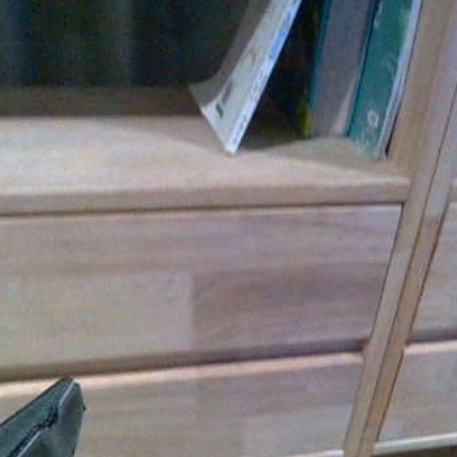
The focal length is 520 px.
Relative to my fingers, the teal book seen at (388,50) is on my right.
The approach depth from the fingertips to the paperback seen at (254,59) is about 35 centimetres.
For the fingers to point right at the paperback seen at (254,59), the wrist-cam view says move up.
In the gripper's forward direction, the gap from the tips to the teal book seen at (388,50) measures 33 centimetres.
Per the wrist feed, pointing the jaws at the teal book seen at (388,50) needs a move up.
